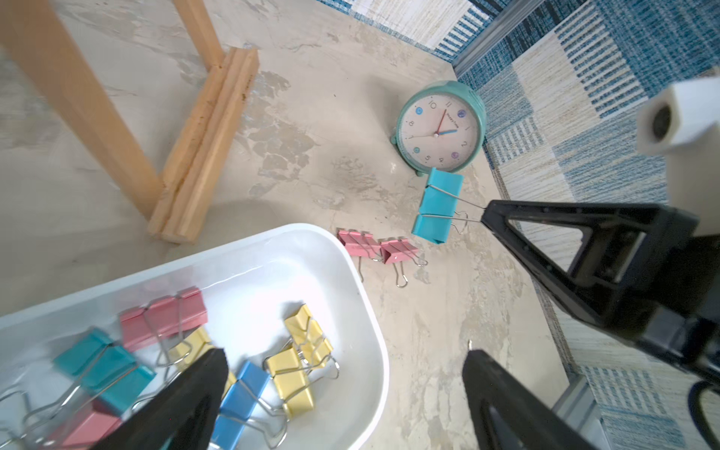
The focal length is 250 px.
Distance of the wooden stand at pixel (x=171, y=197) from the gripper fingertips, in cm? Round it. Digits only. 16
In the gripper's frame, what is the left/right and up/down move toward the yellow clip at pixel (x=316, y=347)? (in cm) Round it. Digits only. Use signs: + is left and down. +3, +11
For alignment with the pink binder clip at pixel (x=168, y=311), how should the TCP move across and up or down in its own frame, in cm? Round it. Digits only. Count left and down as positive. +13, +5
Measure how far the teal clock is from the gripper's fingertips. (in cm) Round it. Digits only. 34
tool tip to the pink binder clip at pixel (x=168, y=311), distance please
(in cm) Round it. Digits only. 16
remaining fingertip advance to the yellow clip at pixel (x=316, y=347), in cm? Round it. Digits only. 9
